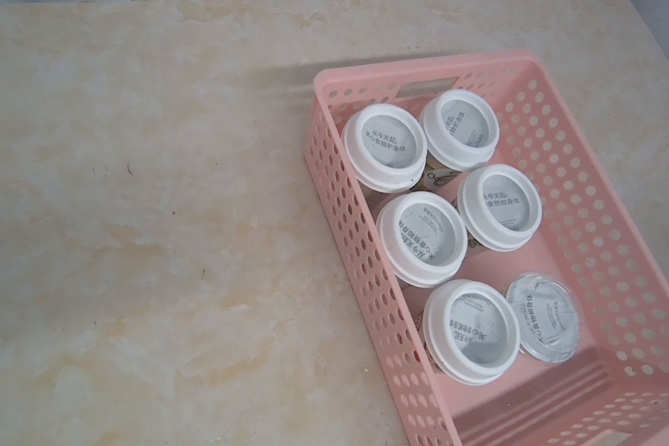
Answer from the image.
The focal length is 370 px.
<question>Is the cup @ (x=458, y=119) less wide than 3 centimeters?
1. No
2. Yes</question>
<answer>1. No</answer>
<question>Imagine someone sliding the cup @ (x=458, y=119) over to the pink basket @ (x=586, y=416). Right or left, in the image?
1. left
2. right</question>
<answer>2. right</answer>
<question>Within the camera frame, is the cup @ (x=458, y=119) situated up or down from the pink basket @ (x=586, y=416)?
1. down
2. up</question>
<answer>2. up</answer>
